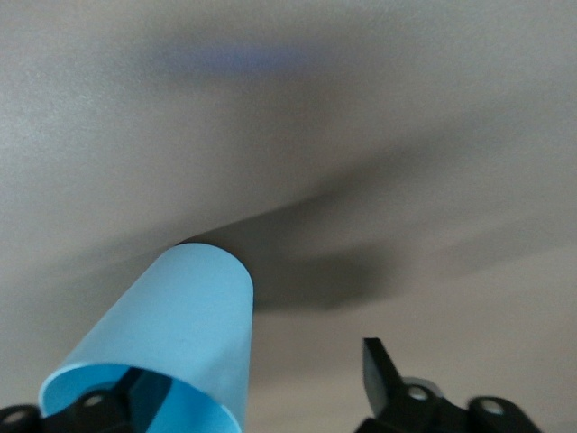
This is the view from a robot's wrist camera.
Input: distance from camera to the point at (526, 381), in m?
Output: About 0.225 m.
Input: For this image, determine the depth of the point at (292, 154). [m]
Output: About 0.157 m.
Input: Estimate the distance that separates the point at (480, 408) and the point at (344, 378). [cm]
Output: About 15.3 cm.
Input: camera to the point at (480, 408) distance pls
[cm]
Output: About 9.7 cm.
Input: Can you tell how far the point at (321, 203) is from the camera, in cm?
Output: About 17.0 cm.
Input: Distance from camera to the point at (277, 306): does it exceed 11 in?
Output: No.
